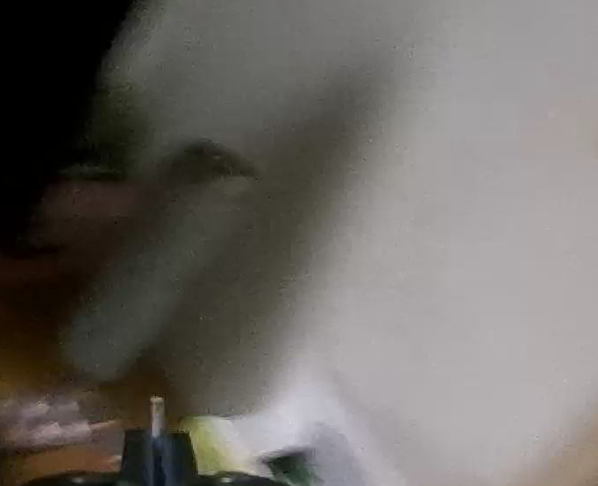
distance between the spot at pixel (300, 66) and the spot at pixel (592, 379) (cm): 32
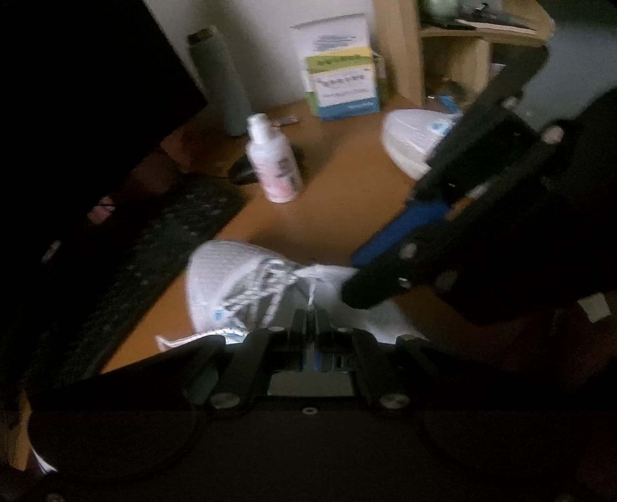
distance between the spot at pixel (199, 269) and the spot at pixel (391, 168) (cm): 25
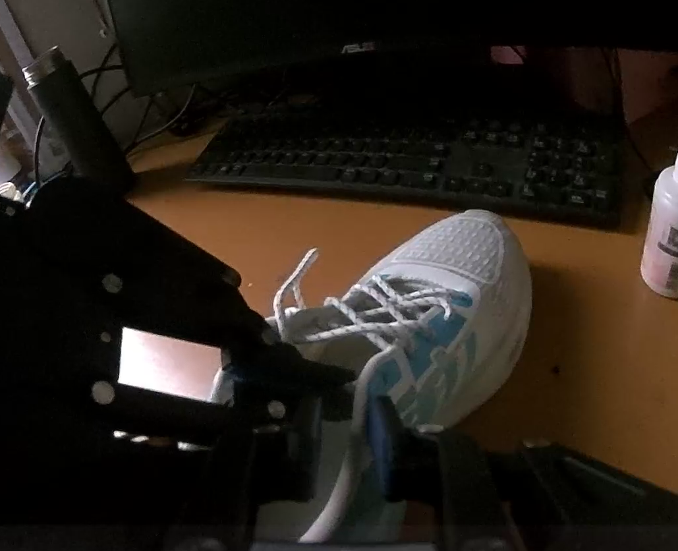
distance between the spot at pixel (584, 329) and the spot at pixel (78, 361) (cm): 27
